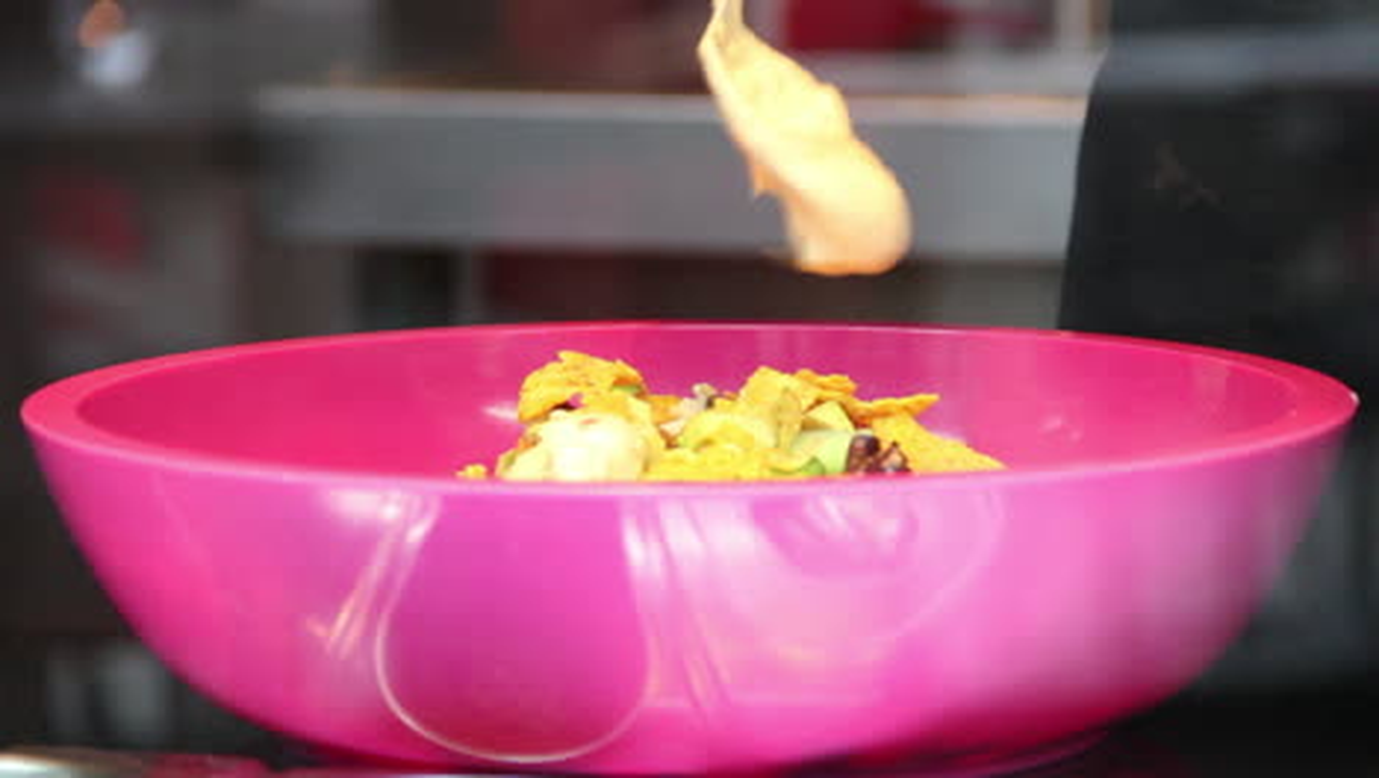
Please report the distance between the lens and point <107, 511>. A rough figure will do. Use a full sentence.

From where the picture was taken, point <107, 511> is about 25 inches away.

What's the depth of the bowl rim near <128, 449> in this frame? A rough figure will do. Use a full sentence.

From the viewpoint of this photo, the bowl rim near <128, 449> is 25 inches away.

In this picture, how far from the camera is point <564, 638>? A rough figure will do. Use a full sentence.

From where the picture was taken, point <564, 638> is about 25 inches away.

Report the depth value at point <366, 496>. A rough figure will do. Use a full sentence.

The camera depth at point <366, 496> is 24 inches.

